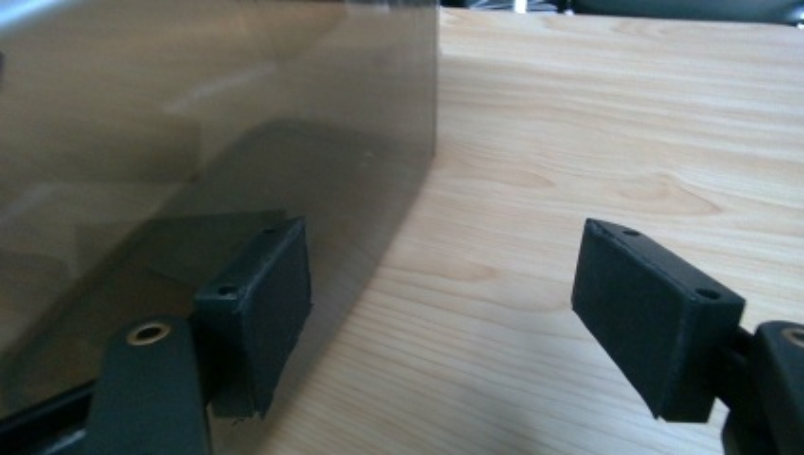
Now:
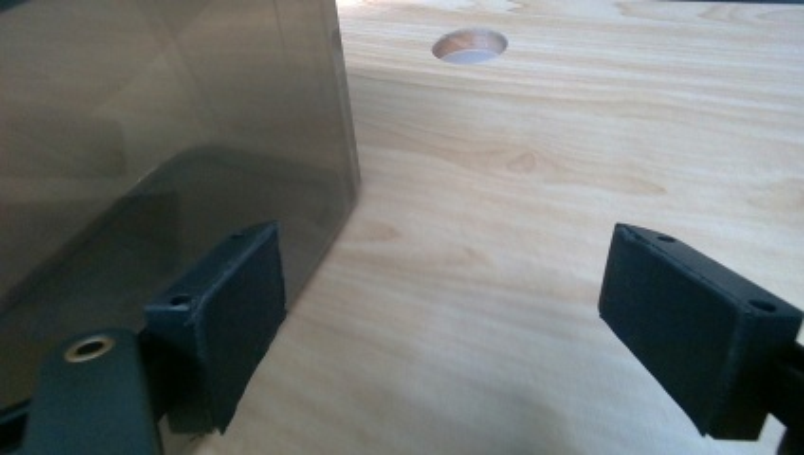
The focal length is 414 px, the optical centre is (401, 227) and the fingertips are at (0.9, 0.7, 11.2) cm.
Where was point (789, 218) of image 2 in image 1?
[648, 207]
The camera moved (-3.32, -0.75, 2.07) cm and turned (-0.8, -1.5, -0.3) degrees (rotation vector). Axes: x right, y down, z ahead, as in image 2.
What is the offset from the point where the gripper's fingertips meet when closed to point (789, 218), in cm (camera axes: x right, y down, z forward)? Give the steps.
In image 1: (648, 207)
Lens distortion: small
Corrected for the turn = (648, 207) rotated by (0.8, 1.5, 0.3) degrees = (663, 202)
Shift in x = 663 − 789 = -126 px
Pixels from centre = 663 − 401 = 262 px
Depth = (focal length × move right − pixels from centre × move ahead) / shift = (414 × (-3.32) − 262 × 2.07) / (-126) = (-1374.48 − 542.34) / (-126) = -1916.82 / (-126) = 15.2 cm
Right of the camera ≈ 14.4 cm
Down from the camera ≈ -0.3 cm
Offset = (right, down, depth) − fingertips = (14.4, -0.3, 15.2) − (0.9, 0.7, 11.2) = (13.5, -1.0, 4.0) cm
Between the fingers? no
